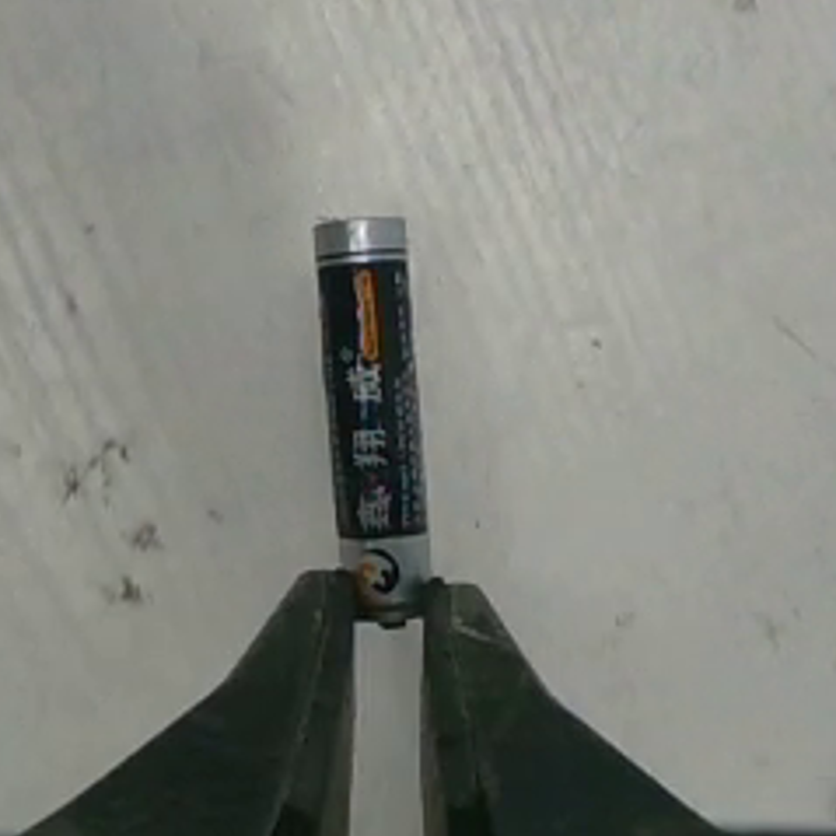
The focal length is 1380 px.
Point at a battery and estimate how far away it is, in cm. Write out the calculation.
Location: (362, 253)
Edges: (358, 217), (388, 625)
Span in pixels = sqrt((388 - 358)^2 + (625 - 217)^2) = 409 px
Actual span: about 4.4 cm
Distance = focal length * actual span / span in pixels = 1380 * 4.4 / 409 = 14.8 cm
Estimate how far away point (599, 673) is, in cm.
18.5
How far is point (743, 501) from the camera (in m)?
0.18
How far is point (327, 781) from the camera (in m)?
0.09
